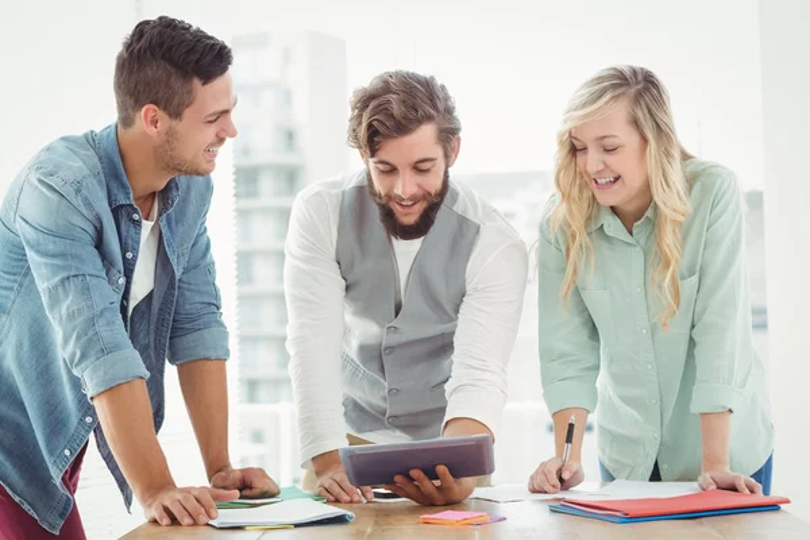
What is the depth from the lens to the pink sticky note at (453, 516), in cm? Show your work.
Edge pixels: (419, 517), (488, 515)
Real size across the line of sight ≈ 9.1 cm
Apparent size = √((488 − 419)² + (517 − 515)²) = 69 px
Focal length ≈ 1800 px
Depth = focal length × real size / apparent size = 1800 × 9.1 / 69 = 237.4 cm
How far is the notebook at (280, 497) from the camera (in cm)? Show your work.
Edge pixels: (216, 506), (322, 497)
Real size across the line of sight ≈ 15.0 cm
Apparent size = √((322 − 216)² + (506 − 497)²) = 106 px
Depth = focal length × real size / apparent size = 1800 × 15.0 / 106 = 254.7 cm
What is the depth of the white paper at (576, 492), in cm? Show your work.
Edge pixels: (472, 495), (698, 486)
Real size across the line of sight ≈ 31.9 cm
Apparent size = √((698 − 472)² + (495 − 486)²) = 226 px
Depth = focal length × real size / apparent size = 1800 × 31.9 / 226 = 254.1 cm
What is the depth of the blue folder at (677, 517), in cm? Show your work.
Edge pixels: (549, 509), (776, 511)
Real size across the line of sight ≈ 29.8 cm
Apparent size = √((776 − 549)² + (511 − 509)²) = 227 px
Depth = focal length × real size / apparent size = 1800 × 29.8 / 227 = 236.3 cm
